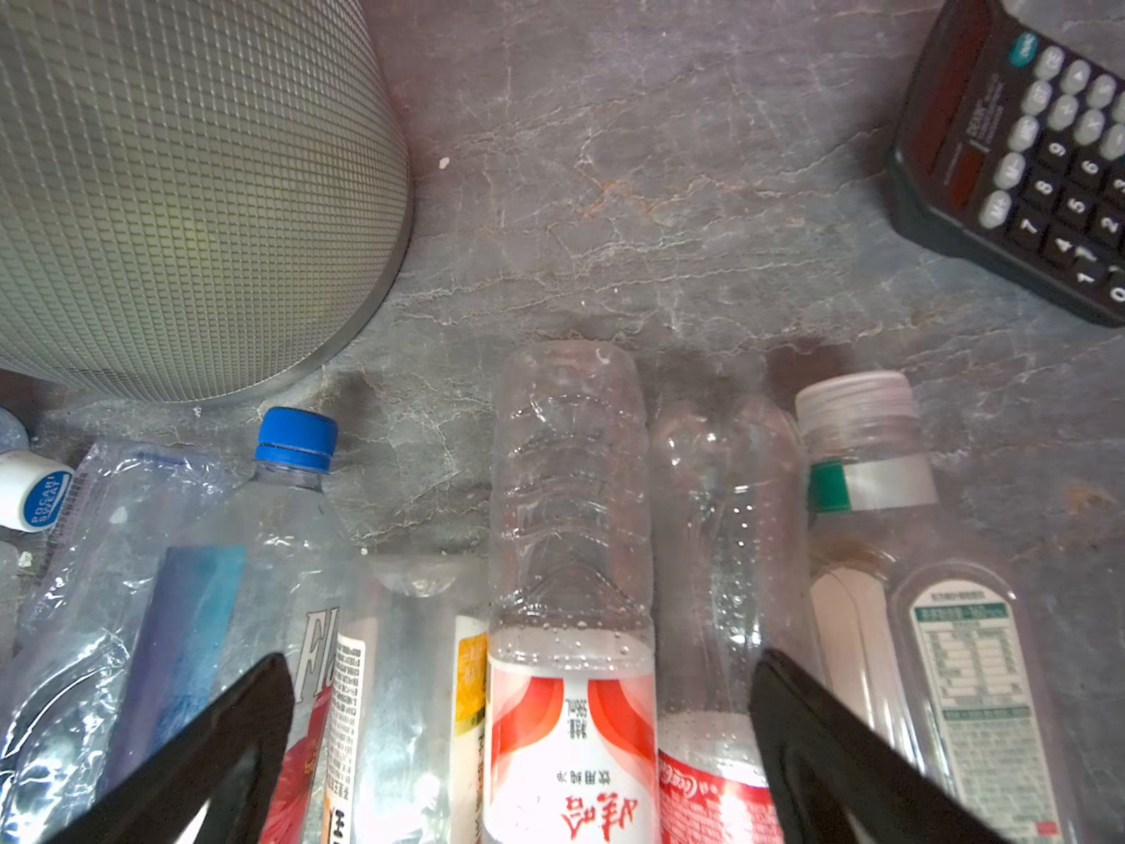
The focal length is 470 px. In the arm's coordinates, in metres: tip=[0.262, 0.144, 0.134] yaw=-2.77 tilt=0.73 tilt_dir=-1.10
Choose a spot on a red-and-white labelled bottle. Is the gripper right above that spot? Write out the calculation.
Red-and-white labelled bottle: at (567, 729)
Where the gripper would land: (535, 629)
Offset right in the picture: about 0.011 m
Offset up in the picture: about -0.027 m
Picture right, in the arm's axes = (cos(yaw), sin(yaw)) = (cos(-2.77), sin(-2.77)) = (-0.932, -0.363)
Picture up, in the arm's axes = (-sin(yaw), cos(yaw)) = (0.363, -0.932)
Move = offset right * picture right + offset up * picture up = 0.011 * (-0.932, -0.363) + (-0.027) * (0.363, -0.932) = (-0.020, 0.021) m
Target = tip + move = (0.262, 0.144) + (-0.020, 0.021) = (0.242, 0.165) m
Length of the move = sqrt((-0.020)^2 + 0.021^2) = 0.029 m
Lined up (within 0.02 m)? 0.029 >= 0.02, so no
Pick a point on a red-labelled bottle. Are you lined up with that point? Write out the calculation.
Red-labelled bottle: at (718, 796)
Where the gripper would land: (535, 629)
Offset right in the picture: about 0.058 m
Offset up in the picture: about -0.045 m
Picture right, in the arm's axes = (cos(yaw), sin(yaw)) = (cos(-2.77), sin(-2.77)) = (-0.932, -0.363)
Picture up, in the arm's axes = (-sin(yaw), cos(yaw)) = (0.363, -0.932)
Move = offset right * picture right + offset up * picture up = 0.058 * (-0.932, -0.363) + (-0.045) * (0.363, -0.932) = (-0.070, 0.021) m
Target = tip + move = (0.262, 0.144) + (-0.070, 0.021) = (0.192, 0.165) m
Length of the move = sqrt((-0.070)^2 + 0.021^2) = 0.073 m
Lined up (within 0.02 m)? 0.073 >= 0.02, so no
